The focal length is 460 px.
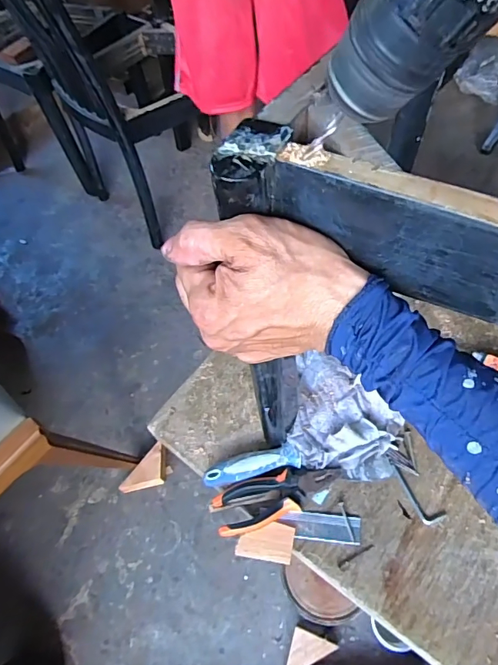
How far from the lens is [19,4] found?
3.341ft

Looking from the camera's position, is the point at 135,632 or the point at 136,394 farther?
the point at 136,394

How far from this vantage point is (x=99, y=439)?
1.20 m

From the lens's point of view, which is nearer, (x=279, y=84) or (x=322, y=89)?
(x=322, y=89)

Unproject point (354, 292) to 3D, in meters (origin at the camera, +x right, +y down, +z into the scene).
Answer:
(0.058, -0.022, 0.251)

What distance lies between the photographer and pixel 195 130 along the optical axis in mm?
1739

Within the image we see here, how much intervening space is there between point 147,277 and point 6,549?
2.607 ft

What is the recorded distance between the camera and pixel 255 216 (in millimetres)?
253

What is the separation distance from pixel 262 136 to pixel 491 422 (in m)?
0.20

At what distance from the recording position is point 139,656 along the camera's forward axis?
934mm

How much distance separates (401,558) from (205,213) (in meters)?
1.31

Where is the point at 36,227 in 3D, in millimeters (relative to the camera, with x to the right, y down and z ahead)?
(-725, -359, 1617)

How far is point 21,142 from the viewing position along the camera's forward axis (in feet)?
6.00

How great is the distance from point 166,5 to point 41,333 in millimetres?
1748

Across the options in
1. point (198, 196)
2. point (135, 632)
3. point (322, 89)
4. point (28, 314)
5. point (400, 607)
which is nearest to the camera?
point (322, 89)

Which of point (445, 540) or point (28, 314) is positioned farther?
point (28, 314)

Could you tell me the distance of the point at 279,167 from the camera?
250 mm

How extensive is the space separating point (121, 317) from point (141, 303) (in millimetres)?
71

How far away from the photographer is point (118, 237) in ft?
4.96

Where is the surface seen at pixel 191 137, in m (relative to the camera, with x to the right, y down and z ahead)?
(-0.214, -0.729, 1.733)

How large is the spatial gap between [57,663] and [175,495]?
37.6cm

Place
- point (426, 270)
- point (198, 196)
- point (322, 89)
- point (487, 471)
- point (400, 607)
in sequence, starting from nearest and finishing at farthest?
point (487, 471), point (426, 270), point (322, 89), point (400, 607), point (198, 196)

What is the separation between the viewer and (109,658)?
3.081 ft
